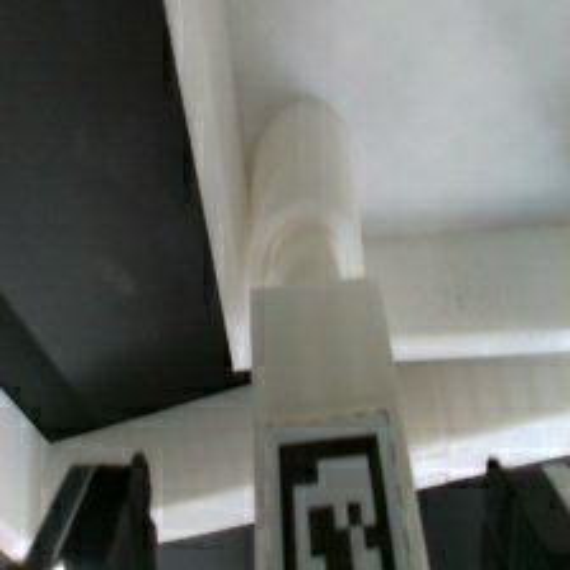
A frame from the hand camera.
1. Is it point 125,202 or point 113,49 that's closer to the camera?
Point 113,49
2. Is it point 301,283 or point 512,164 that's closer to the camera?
Point 301,283
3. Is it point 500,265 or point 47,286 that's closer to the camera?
Point 500,265
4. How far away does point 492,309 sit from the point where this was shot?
Around 129 mm
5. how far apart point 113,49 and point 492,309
Around 126 mm
